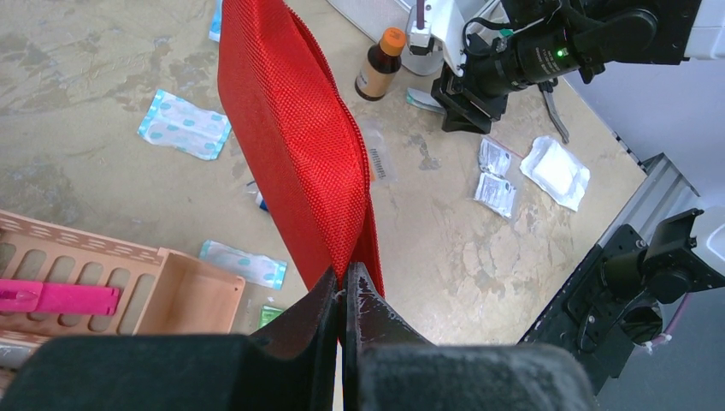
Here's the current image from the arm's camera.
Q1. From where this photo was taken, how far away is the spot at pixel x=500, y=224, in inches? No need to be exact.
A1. Roughly 20in from the viewpoint.

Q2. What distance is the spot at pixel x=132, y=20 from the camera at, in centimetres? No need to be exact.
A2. Roughly 44cm.

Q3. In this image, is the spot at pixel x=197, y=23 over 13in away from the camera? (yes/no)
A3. Yes.

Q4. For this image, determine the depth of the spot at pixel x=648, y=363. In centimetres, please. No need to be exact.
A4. I'd estimate 50cm.

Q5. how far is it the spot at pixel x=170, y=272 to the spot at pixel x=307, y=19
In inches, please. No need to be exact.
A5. I'd say 15in.

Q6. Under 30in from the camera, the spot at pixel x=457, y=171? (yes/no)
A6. Yes.

